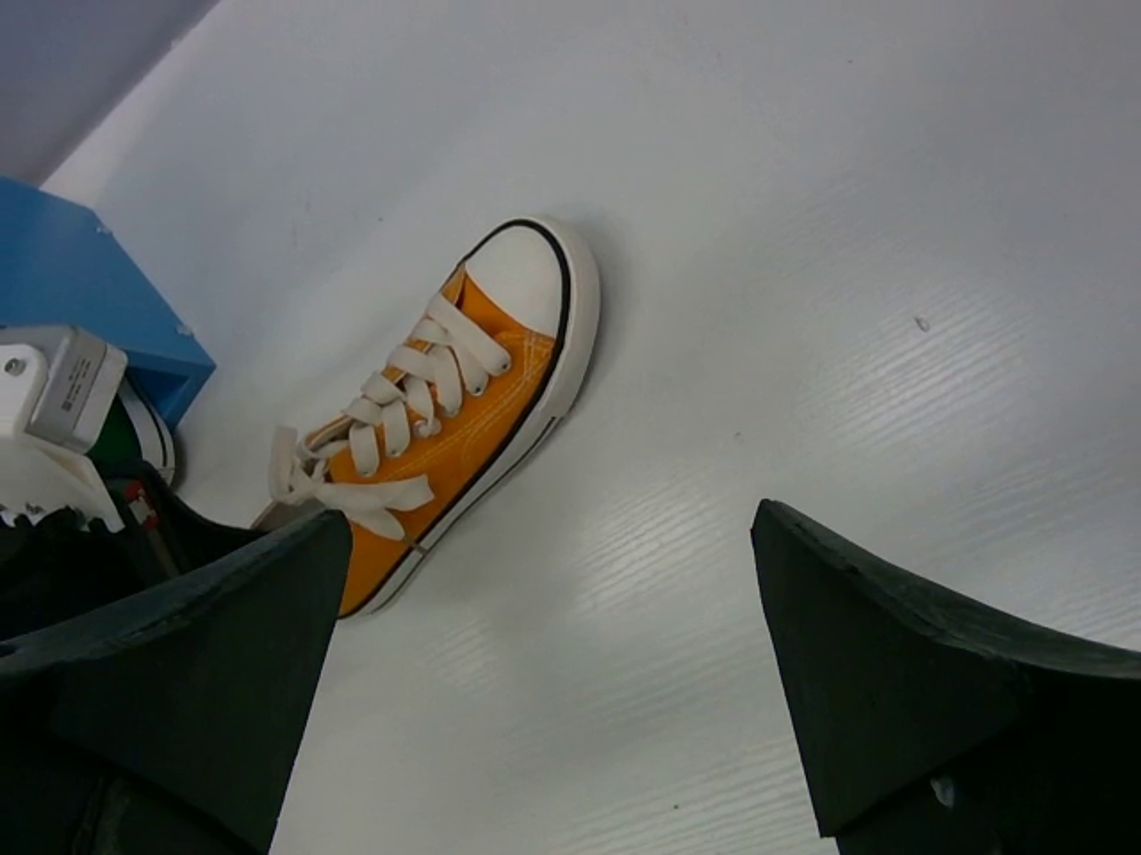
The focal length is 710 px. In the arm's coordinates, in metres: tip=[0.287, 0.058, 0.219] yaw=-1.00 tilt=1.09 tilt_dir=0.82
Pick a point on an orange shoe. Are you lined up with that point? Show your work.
Orange shoe: at (485, 374)
Going straight down, the gripper lands at: (741, 534)
Gap right in the image ~ -0.104 m
Gap up in the image ~ 0.074 m
Image right, in the arm's axes = (cos(yaw), sin(yaw)) = (cos(-1.00), sin(-1.00)) = (0.540, -0.841)
Image up, in the arm's axes = (-sin(yaw), cos(yaw)) = (0.841, 0.540)
Move = gap right * image right + gap up * image up = -0.104 * (0.540, -0.841) + 0.074 * (0.841, 0.540) = (0.006, 0.127) m
Target = tip + move = (0.287, 0.058) + (0.006, 0.127) = (0.293, 0.185) m
Length of the move = sqrt(0.006**2 + 0.127**2) = 0.127 m
Lined up (within 0.02 m)? 0.127 >= 0.02, so no
